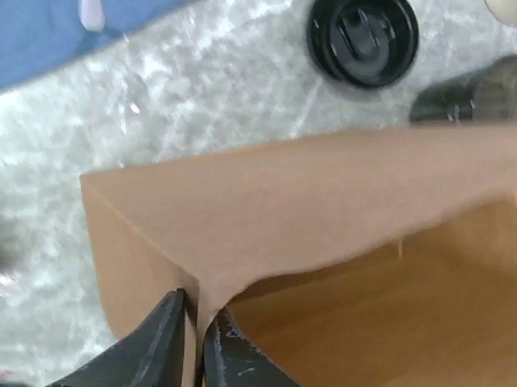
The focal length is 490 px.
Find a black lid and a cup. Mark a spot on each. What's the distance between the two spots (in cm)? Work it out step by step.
Black lid: pixel (363, 25), depth ≈ 42.5 cm
Cup: pixel (507, 91), depth ≈ 41.2 cm
Gap across the image ≈ 13.5 cm
Depth gap = 42.5 - 41.2 = 1.3 cm
Distance = √(gap across the image² + depth gap²) = √(13.5² + 1.3²) = 13.6 cm
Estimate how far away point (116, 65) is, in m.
0.388
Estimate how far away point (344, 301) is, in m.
0.346
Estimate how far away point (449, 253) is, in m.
0.359
